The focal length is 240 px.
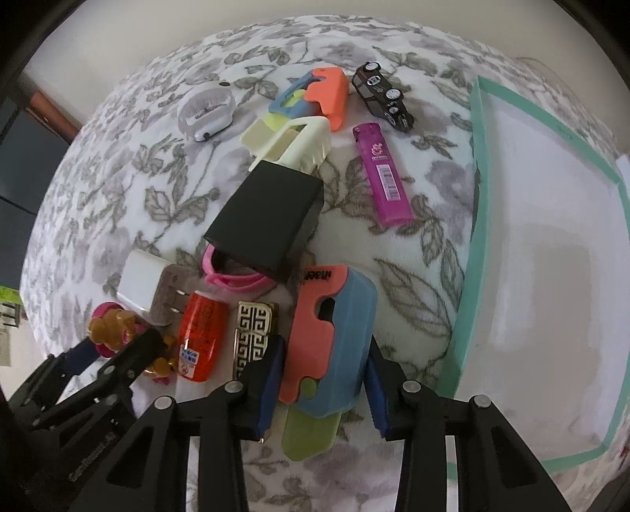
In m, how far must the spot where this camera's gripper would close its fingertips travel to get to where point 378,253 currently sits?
0.061

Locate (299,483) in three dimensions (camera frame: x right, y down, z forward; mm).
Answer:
(-13, 131, 113)

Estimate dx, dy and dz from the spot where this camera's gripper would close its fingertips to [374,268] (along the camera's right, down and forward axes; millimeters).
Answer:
(30, -42, 6)

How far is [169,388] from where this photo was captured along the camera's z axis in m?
0.136

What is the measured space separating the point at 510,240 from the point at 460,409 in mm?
119

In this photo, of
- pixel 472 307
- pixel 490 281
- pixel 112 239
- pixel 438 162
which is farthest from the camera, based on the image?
pixel 112 239

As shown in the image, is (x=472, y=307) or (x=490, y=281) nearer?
(x=472, y=307)

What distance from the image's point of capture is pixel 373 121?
0.516 ft

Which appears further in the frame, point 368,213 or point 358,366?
point 368,213

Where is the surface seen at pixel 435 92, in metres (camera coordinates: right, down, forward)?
(0.108, -0.172, 0.157)

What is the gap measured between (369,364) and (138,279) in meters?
0.149

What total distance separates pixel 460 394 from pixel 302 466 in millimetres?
103

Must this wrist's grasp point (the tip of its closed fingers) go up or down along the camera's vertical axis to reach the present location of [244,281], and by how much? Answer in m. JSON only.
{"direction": "up", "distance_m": 0.034}

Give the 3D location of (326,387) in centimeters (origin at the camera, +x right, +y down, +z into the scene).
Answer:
(0.3, 4.7, 9.7)

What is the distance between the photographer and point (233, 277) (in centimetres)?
13.1

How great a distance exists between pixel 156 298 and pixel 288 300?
0.084 metres

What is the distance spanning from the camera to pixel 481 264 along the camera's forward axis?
9.9 cm

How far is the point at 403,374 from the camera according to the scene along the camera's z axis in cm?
8.6

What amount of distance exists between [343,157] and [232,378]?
162 millimetres

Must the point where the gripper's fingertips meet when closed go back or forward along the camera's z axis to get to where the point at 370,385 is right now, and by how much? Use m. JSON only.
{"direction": "back", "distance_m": 0.035}

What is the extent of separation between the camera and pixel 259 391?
76 mm

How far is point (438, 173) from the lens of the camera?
0.142 m

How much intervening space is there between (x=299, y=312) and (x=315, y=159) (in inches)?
3.67

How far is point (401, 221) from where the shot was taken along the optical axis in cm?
13.4

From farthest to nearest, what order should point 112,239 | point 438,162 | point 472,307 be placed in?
point 112,239
point 438,162
point 472,307

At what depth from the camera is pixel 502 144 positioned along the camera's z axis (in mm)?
136

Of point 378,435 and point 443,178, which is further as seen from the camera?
point 443,178
